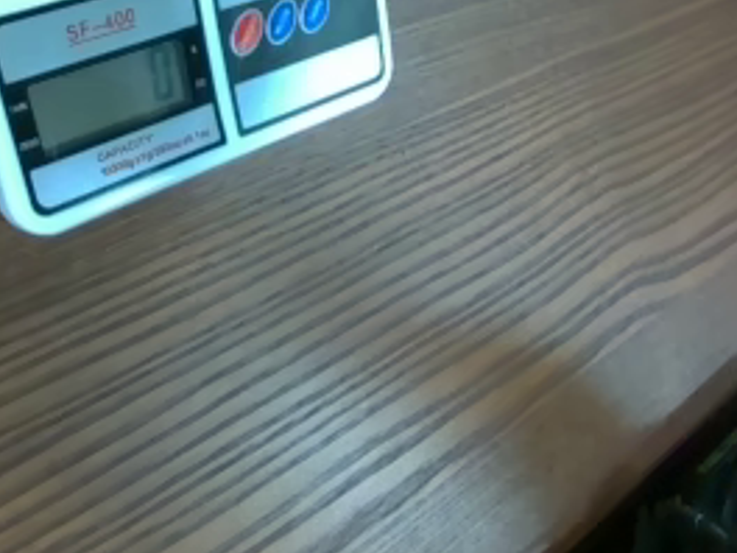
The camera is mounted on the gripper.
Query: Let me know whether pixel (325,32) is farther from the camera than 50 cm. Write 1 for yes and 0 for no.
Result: 0
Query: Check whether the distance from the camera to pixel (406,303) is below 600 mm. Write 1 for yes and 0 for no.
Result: 1
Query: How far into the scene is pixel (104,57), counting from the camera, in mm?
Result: 244 mm.
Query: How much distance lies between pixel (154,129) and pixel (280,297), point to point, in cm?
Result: 8.5 cm.
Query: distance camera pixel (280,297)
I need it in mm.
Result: 322 mm.
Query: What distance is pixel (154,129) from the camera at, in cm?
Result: 26.2 cm.
